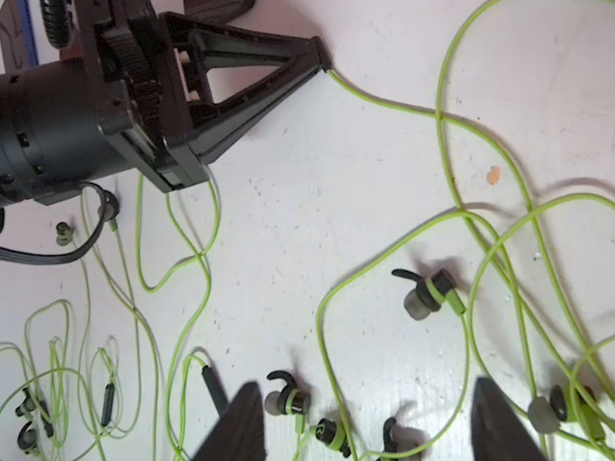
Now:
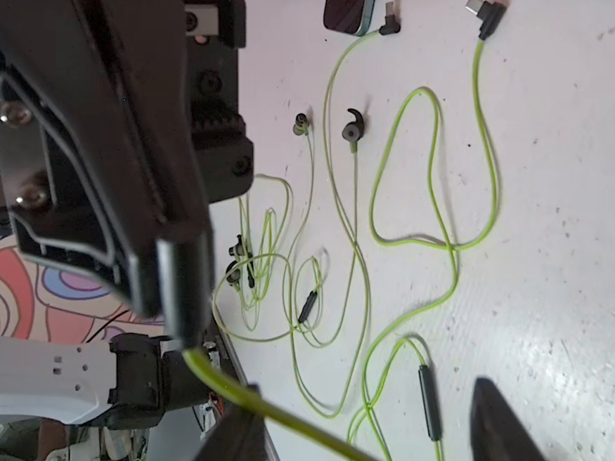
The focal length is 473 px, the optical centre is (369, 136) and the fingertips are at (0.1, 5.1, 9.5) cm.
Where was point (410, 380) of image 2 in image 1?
[200, 390]
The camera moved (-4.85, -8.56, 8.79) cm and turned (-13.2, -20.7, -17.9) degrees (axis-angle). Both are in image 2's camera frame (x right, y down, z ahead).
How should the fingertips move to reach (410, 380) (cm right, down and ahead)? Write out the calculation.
In image 1: (200, 390)
Lens distortion: small
Without the rotation = (200, 390) rotated by (13.2, 20.7, 17.9) degrees = (338, 222)
Shift in y = 222 − 380 = -158 px
Pixels from centre = 222 − 136 = 86 px
Depth = (focal length × move down − pixels from centre × move ahead) ÷ shift = (473 × (-8.56) − 86 × 8.79) ÷ (-158) = (-4048.88 − 755.94) ÷ (-158) = -4804.82 ÷ (-158) = 30.4 cm
Right of the camera ≈ 2.6 cm
Down from the camera ≈ 14.6 cm
From the fingertips = (right, down, depth) − fingertips = (2.6, 14.6, 30.4) − (0.1, 5.1, 9.5) = (2.5, 9.5, 20.9) cm
Is that point where the fingertips would close? no
